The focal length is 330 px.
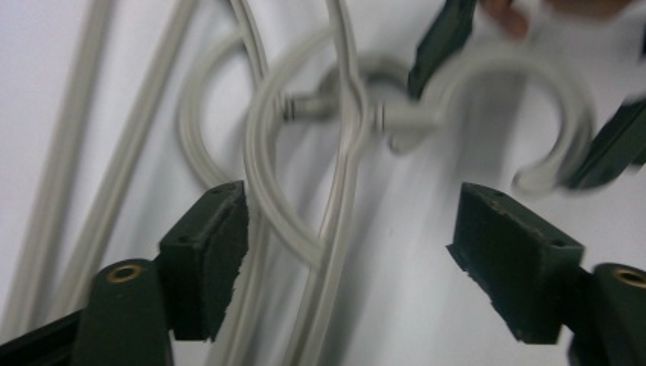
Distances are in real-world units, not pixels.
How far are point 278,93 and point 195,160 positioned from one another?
0.060m

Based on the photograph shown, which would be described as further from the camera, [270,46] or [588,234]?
[270,46]

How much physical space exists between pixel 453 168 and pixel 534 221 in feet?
0.338

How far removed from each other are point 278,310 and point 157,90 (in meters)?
0.137

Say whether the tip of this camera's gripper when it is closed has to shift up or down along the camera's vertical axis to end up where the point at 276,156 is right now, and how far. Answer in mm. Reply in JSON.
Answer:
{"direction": "up", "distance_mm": 21}

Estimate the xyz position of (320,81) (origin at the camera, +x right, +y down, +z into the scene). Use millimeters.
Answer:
(-2, -60, 197)

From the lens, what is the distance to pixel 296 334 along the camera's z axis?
13.6 cm

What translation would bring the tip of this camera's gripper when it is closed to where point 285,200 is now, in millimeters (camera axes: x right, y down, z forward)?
(-28, 1, 48)

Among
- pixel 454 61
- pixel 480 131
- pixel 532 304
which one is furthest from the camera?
pixel 480 131

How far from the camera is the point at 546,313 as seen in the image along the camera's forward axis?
73mm

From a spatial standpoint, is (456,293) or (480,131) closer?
(456,293)

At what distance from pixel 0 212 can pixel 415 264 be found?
19.0 cm

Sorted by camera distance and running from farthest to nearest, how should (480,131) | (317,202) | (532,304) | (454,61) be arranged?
(480,131) → (317,202) → (454,61) → (532,304)

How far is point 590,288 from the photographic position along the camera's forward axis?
2.60 inches

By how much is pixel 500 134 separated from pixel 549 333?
0.142 m

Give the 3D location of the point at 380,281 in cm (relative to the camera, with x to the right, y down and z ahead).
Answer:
(2.6, 4.4, 14.9)

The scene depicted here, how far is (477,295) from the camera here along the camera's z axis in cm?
15.0

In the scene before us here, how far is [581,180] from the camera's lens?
118mm

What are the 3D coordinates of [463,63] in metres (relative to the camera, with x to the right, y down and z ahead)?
(0.058, -0.050, 0.136)

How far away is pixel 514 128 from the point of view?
0.194 m

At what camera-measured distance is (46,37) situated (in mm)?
195

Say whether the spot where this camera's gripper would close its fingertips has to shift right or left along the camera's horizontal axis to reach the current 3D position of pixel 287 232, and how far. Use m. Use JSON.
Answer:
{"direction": "left", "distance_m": 0.026}

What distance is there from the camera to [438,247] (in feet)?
0.519

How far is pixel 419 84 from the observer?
138 millimetres

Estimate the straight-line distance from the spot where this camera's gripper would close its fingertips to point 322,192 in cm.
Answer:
5.3

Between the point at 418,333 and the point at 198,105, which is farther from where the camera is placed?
the point at 198,105

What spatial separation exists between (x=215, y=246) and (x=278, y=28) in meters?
0.182
